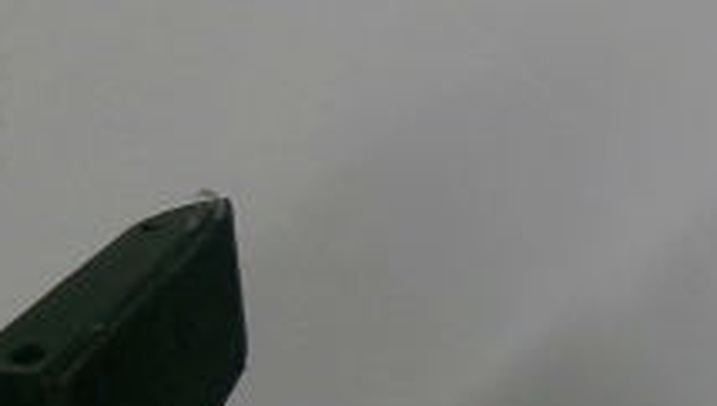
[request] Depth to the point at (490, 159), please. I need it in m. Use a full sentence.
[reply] The estimated depth of the point at (490, 159) from the camera is 0.173 meters.
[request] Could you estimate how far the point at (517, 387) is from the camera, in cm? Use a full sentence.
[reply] Seen from the camera, the point at (517, 387) lies at a depth of 14.2 centimeters.
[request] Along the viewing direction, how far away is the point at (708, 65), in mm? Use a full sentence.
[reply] Along the camera's viewing axis, the point at (708, 65) is 166 millimeters out.
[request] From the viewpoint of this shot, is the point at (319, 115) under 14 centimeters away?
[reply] No
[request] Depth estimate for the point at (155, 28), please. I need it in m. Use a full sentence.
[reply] The estimated depth of the point at (155, 28) from the camera is 0.241 meters.
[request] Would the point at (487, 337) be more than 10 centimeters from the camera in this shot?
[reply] Yes
